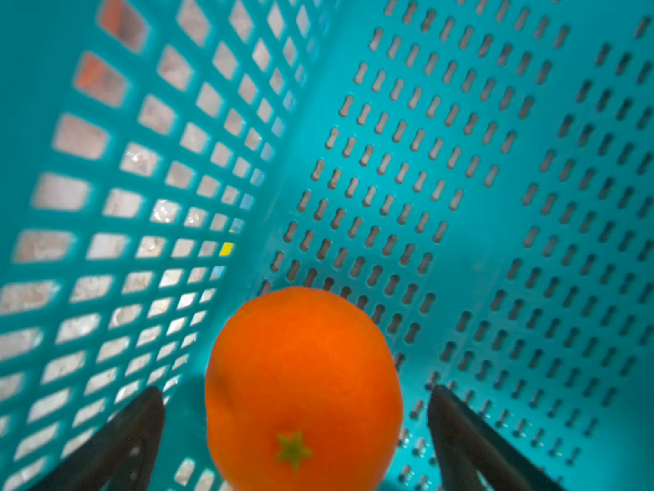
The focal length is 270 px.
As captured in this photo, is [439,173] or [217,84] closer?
[217,84]

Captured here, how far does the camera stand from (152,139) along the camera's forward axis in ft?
0.202

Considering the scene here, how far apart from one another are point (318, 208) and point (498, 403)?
0.121 m

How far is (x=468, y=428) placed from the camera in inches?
3.13

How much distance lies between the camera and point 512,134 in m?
0.133

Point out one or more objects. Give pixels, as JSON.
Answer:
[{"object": "orange", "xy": [302, 383]}]

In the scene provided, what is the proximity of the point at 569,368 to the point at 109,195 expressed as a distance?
191mm

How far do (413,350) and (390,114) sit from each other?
0.103m

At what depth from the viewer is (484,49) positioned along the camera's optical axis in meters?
0.130

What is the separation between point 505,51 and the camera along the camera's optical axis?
0.131 metres

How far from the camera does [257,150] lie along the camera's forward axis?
107mm

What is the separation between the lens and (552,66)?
0.427ft

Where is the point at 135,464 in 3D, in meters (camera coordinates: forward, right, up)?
(0.075, -0.056, -0.060)

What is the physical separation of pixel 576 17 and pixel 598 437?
17.4 centimetres

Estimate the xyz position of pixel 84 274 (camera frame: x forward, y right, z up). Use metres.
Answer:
(0.059, -0.058, -0.006)

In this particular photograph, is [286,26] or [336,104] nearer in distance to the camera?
[286,26]

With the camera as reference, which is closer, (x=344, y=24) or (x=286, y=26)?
(x=286, y=26)

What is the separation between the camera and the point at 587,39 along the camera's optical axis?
5.10 inches
